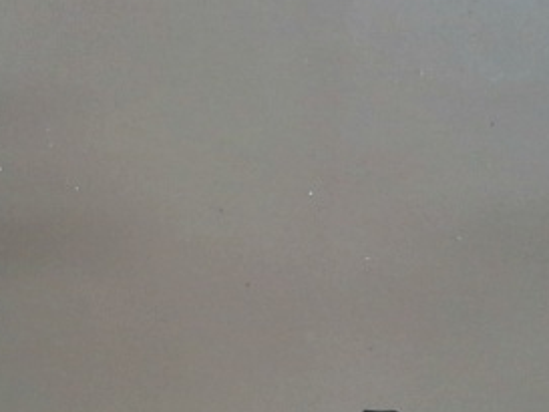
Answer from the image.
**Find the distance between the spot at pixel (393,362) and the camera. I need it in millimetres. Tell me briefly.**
It's about 587 millimeters away.

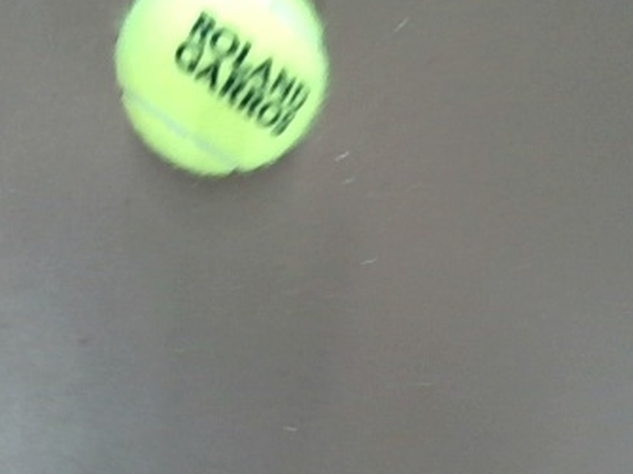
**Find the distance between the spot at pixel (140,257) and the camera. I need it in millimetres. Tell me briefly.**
It's about 289 millimeters away.

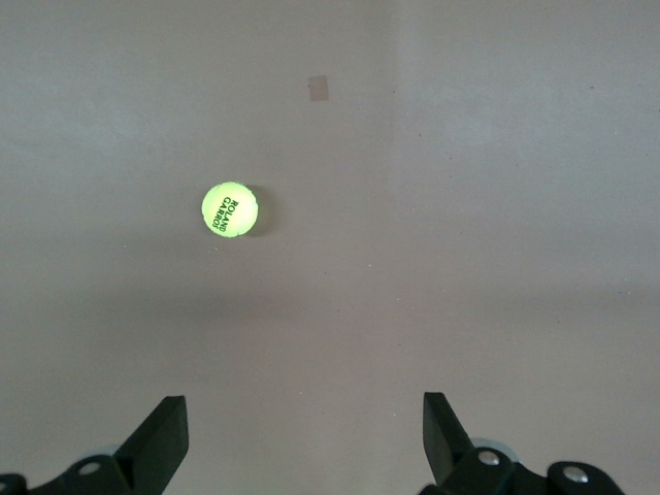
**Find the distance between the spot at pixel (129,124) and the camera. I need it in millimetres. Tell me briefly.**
It's about 520 millimeters away.

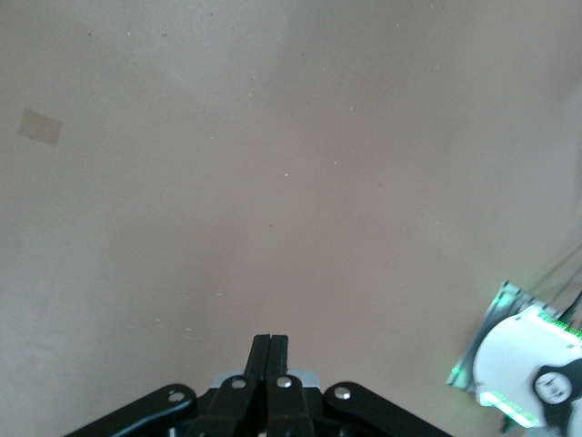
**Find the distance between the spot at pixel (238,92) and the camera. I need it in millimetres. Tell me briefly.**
It's about 371 millimeters away.

